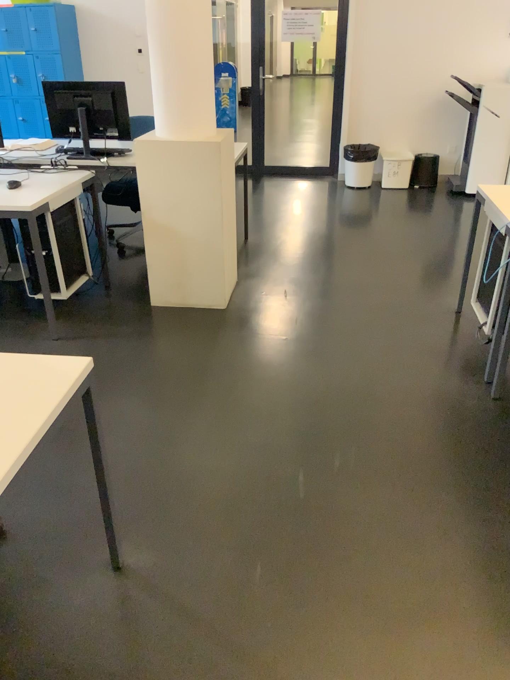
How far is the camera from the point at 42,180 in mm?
3250

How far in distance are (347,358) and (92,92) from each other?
240cm

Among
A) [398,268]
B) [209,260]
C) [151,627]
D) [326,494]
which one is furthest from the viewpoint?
[398,268]

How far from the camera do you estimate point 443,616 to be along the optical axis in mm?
1587

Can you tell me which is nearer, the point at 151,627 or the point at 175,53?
the point at 151,627

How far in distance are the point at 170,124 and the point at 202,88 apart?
25cm

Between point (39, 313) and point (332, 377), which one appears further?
point (39, 313)

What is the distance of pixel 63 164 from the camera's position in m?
3.66

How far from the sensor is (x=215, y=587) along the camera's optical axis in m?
1.67

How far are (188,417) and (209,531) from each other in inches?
25.9

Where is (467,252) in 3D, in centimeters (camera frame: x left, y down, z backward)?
(-119, -45, -316)

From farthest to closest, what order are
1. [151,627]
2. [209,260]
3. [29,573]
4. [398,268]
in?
[398,268] > [209,260] > [29,573] > [151,627]

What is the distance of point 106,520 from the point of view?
1.68 m

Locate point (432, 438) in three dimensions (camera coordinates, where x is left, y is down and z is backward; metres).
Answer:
(-0.72, 0.43, -2.28)

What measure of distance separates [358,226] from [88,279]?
250 centimetres

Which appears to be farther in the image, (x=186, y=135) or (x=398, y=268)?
(x=398, y=268)

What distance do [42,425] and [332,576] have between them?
101cm

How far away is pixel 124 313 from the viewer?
3.38 metres

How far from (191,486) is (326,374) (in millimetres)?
959

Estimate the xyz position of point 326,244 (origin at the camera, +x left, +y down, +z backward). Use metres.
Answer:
(-0.58, -0.70, -4.50)

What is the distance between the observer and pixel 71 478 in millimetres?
2096

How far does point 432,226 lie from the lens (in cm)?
497

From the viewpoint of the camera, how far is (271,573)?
5.61 ft
